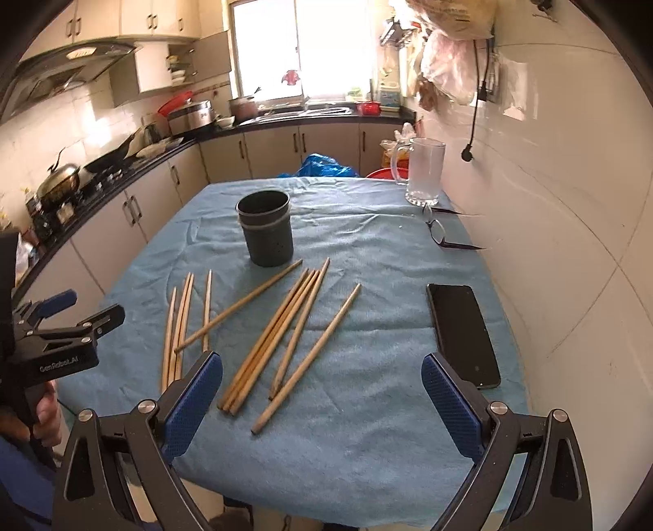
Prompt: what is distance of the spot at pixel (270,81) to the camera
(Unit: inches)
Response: Maybe 61 in.

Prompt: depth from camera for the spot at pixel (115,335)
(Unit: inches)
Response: 12 in or so.

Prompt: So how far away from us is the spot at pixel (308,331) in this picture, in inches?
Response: It's 12 in away.

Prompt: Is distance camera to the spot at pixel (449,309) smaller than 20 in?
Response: Yes.

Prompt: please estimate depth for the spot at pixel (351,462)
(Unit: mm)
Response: About 188 mm from the camera.

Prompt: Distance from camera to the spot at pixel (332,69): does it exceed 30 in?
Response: Yes.

